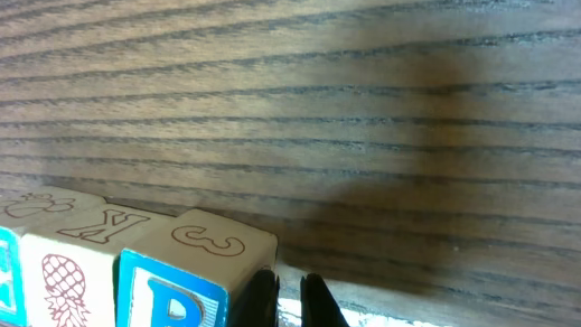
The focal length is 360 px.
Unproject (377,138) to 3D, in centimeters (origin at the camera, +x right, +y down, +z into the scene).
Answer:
(2.2, -0.6, 9.2)

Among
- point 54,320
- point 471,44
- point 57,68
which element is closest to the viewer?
point 471,44

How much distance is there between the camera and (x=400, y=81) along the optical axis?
88mm

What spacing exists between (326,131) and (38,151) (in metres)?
0.107

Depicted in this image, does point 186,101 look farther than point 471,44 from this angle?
Yes

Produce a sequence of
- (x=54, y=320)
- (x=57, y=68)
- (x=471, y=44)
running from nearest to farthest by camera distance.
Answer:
(x=471, y=44) → (x=54, y=320) → (x=57, y=68)

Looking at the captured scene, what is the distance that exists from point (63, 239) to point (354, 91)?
8.6 cm

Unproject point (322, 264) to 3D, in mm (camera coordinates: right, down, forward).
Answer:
(9, 29, 104)

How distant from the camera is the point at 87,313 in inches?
3.77

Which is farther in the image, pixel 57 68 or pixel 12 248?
pixel 57 68

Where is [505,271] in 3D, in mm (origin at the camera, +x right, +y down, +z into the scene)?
(54, 27, 88)

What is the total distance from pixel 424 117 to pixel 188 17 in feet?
0.230

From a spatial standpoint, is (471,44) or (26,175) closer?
(471,44)

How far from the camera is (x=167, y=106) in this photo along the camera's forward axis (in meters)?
0.111

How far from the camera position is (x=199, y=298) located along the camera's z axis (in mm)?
84

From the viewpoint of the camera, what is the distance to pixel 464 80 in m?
0.083

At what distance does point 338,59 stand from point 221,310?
66mm

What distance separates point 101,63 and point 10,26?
4.0 cm

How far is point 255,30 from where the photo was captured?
9.7cm

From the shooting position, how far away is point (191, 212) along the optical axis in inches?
4.43

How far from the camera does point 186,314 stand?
8.6cm

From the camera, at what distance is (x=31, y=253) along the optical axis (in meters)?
0.099
